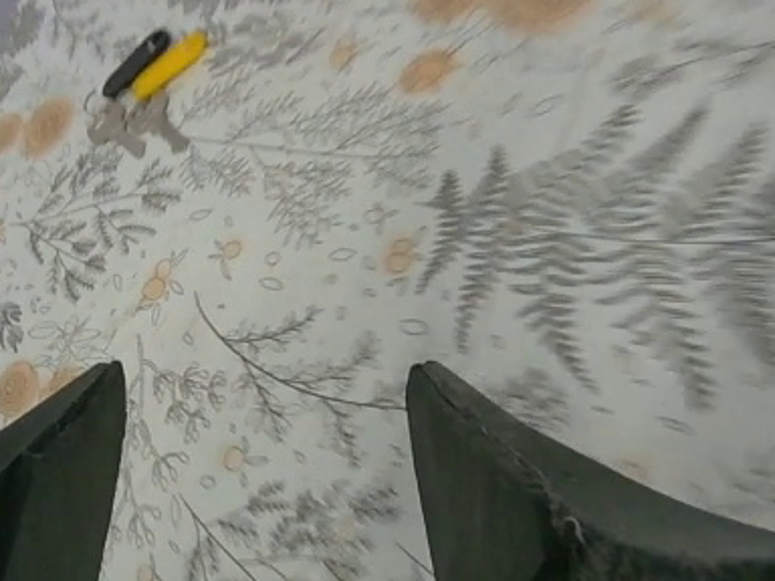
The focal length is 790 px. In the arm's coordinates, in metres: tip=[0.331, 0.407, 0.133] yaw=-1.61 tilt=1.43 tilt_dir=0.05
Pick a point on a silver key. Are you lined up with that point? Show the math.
Silver key: at (109, 128)
Spot straight below the gripper: (482, 514)
Offset right in the image ~ -0.169 m
Offset up in the image ~ 0.222 m
Image right, in the arm's axes = (cos(yaw), sin(yaw)) = (cos(-1.61), sin(-1.61)) = (-0.039, -0.999)
Image up, in the arm's axes = (-sin(yaw), cos(yaw)) = (0.999, -0.039)
Move = offset right * image right + offset up * image up = -0.169 * (-0.039, -0.999) + 0.222 * (0.999, -0.039) = (0.228, 0.160) m
Goal = tip + move = (0.331, 0.407) + (0.228, 0.160) = (0.559, 0.567) m
Length of the move = sqrt(0.228**2 + 0.160**2) = 0.279 m
Lined up (within 0.02 m)? 0.279 >= 0.02, so no
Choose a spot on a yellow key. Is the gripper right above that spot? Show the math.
Yellow key: at (190, 47)
Spot straight below the gripper: (482, 514)
Offset right in the image ~ -0.115 m
Offset up in the image ~ 0.248 m
Image right, in the arm's axes = (cos(yaw), sin(yaw)) = (cos(-1.61), sin(-1.61)) = (-0.039, -0.999)
Image up, in the arm's axes = (-sin(yaw), cos(yaw)) = (0.999, -0.039)
Move = offset right * image right + offset up * image up = -0.115 * (-0.039, -0.999) + 0.248 * (0.999, -0.039) = (0.252, 0.105) m
Goal = tip + move = (0.331, 0.407) + (0.252, 0.105) = (0.583, 0.512) m
Length of the move = sqrt(0.252**2 + 0.105**2) = 0.273 m
Lined up (within 0.02 m)? 0.273 >= 0.02, so no
